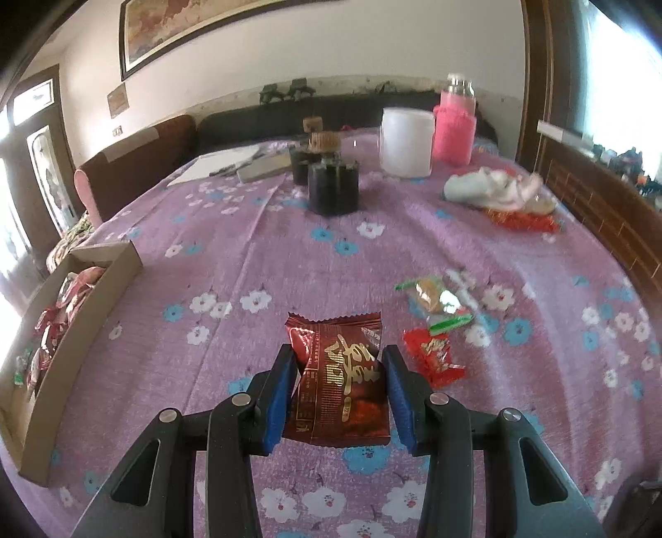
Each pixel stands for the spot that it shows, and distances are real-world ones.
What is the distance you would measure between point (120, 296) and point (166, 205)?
0.782 feet

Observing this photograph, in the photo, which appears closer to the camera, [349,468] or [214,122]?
[349,468]

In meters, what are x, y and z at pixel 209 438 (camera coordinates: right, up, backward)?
(-0.036, -0.044, -0.056)

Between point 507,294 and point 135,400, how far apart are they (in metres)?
0.305

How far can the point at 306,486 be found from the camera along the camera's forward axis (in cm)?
10.1

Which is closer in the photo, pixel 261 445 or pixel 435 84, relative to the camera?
pixel 261 445

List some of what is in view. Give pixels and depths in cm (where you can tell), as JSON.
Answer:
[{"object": "pink bottle", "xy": [454, 123], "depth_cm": 35.9}, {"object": "framed painting", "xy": [198, 29]}, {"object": "white jar", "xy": [408, 140], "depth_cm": 32.5}, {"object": "purple flowered cloth", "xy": [289, 248], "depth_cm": 24.3}, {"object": "dark sofa", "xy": [352, 111], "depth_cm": 120.8}]

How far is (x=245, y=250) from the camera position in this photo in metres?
0.247

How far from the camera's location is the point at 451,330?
163 mm

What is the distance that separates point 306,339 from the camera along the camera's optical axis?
11.0 cm

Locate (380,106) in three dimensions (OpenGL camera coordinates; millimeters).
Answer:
(250, 1011, -1178)

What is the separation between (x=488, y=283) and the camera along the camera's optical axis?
0.191 meters

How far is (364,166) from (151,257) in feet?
1.158

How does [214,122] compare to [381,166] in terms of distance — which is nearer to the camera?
[381,166]

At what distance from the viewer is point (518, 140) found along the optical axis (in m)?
1.155

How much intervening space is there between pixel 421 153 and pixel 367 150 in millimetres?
148

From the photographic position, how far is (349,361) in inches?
4.14

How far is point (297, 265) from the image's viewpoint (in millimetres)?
225
